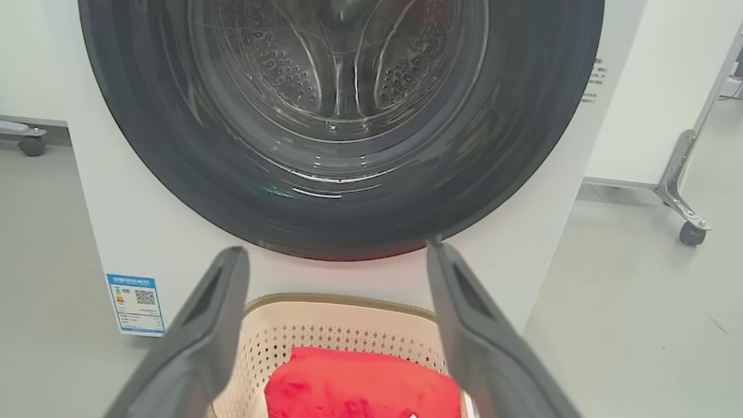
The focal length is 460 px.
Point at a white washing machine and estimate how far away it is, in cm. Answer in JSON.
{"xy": [339, 17], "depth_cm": 49.0}
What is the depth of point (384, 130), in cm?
52.8
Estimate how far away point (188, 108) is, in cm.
49.3
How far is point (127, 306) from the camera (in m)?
0.646
